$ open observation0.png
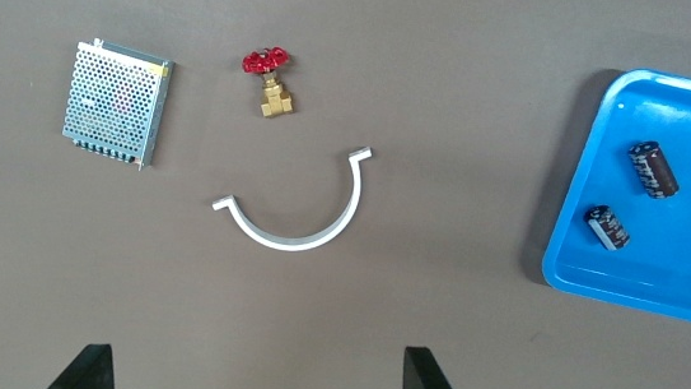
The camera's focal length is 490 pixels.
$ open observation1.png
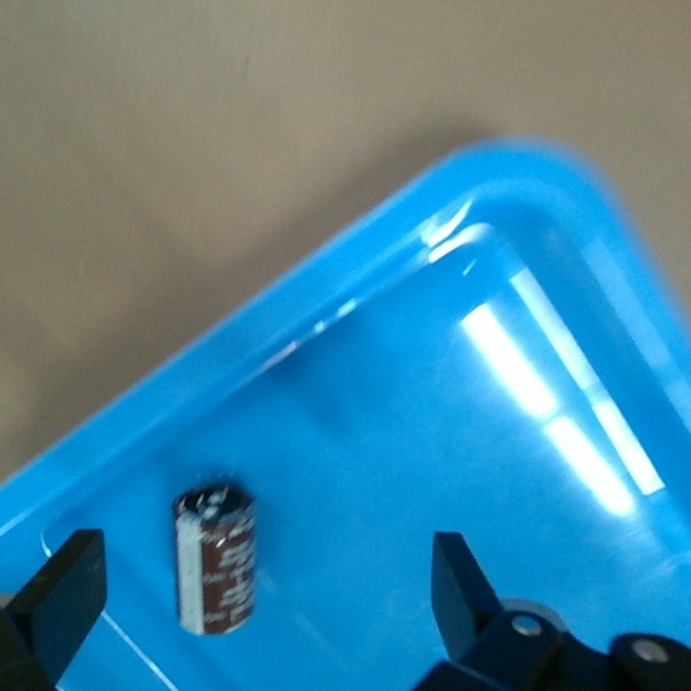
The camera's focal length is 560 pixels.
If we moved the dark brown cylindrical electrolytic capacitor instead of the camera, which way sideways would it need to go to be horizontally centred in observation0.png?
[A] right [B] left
[B] left

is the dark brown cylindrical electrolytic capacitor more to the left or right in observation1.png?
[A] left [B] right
[A] left

